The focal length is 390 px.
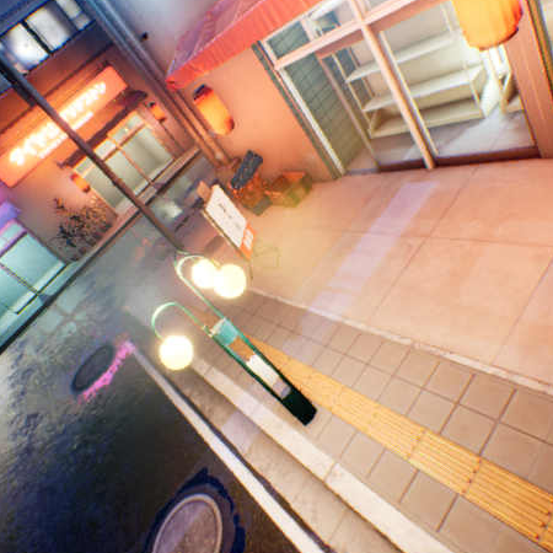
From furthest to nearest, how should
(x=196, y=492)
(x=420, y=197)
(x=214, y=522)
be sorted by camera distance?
(x=420, y=197) > (x=196, y=492) > (x=214, y=522)

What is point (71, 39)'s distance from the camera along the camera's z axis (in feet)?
53.2

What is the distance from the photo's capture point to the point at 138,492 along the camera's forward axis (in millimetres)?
5473

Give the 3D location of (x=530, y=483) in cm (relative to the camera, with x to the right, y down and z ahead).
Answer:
(181, 149, 305)

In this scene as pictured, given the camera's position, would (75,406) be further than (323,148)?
Yes

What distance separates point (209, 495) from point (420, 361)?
295 cm

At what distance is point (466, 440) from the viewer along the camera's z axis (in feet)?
11.4

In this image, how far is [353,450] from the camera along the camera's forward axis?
3.95m

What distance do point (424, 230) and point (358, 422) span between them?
2.82 meters

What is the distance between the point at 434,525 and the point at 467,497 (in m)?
0.33

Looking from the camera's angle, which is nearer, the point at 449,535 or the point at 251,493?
the point at 449,535

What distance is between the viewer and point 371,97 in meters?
8.22

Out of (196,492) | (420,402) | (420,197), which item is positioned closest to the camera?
(420,402)

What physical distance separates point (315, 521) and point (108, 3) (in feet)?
31.1

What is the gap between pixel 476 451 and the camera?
3.38m

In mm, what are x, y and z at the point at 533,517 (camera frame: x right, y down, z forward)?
(1745, 1648, 2905)

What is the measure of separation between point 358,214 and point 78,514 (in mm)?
6489

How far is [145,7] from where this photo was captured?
24.2 feet

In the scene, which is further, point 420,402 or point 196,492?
point 196,492

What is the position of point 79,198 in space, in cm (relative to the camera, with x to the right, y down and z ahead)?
(-924, -366, 1751)

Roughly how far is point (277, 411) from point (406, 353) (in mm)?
1655

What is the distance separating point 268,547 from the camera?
397 centimetres

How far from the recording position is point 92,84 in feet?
55.6
